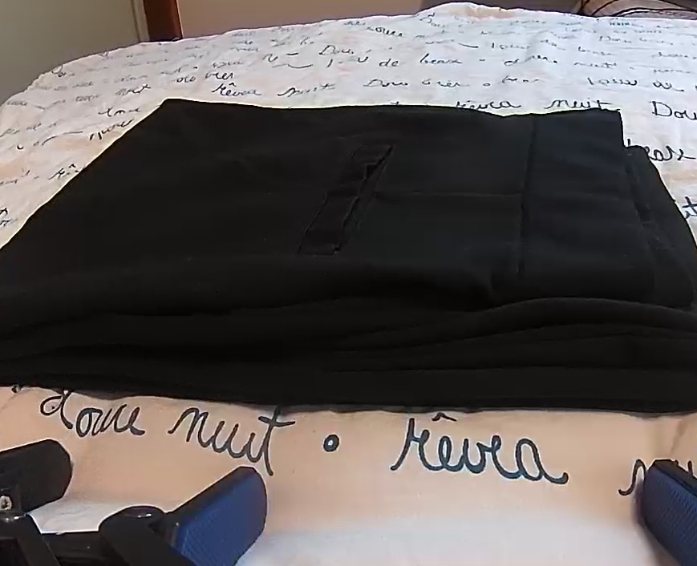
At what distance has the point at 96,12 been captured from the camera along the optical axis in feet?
4.24

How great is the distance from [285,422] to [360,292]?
0.04 metres

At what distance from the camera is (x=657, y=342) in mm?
141

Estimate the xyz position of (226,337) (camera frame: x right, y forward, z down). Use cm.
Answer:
(-3.5, 16.6, 1.5)

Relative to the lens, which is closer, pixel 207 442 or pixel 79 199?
pixel 207 442

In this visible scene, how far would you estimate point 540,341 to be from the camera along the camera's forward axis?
0.15m

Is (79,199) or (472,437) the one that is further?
(79,199)

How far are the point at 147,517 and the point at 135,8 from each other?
1680 mm

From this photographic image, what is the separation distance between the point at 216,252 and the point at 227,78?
343mm

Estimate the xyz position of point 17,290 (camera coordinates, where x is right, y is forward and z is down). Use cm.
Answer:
(-12.2, 19.5, 0.0)

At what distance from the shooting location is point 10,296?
19.2cm

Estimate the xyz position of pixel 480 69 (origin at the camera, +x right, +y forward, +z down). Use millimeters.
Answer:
(96, 435, -167)

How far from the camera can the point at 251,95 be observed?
447 millimetres

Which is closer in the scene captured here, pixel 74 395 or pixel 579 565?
pixel 579 565

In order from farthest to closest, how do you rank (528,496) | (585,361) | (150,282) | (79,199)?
(79,199), (150,282), (585,361), (528,496)

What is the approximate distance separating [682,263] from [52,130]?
493 millimetres

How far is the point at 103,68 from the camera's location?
2.258 feet

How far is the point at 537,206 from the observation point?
194 mm

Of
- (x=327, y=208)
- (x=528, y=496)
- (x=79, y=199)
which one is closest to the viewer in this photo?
(x=528, y=496)

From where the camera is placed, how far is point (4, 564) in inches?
2.95

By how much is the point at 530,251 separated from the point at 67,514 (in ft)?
0.48

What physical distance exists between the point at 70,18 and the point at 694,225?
4.626ft

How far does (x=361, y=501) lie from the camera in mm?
135
